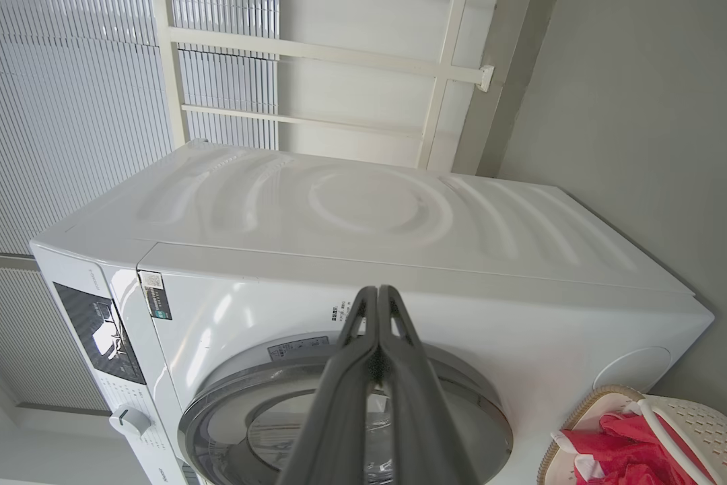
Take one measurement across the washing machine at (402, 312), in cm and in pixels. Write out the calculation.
Actual size ≈ 76.8 cm
Endpoints: (61, 312), (709, 312)
Size in pixels = 709 - 61 = 648 px
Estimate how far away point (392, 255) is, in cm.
38.0
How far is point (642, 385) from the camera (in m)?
0.417
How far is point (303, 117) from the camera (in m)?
1.084
